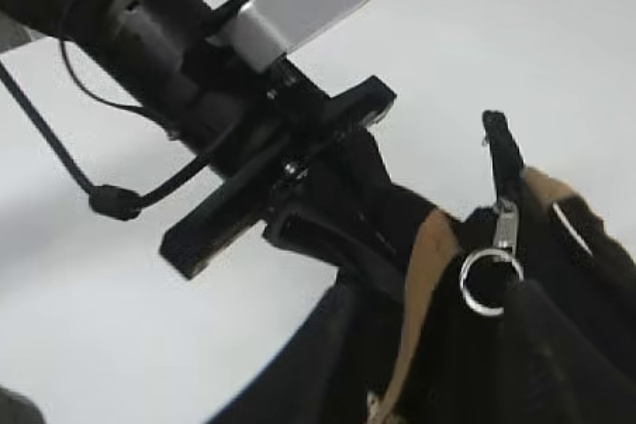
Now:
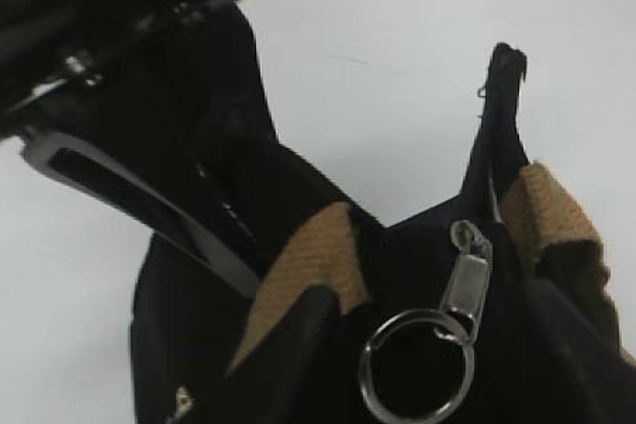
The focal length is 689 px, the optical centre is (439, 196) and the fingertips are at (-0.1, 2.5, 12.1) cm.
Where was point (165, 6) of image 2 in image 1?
[328, 134]
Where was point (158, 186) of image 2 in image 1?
[342, 228]
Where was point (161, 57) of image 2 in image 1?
[332, 157]
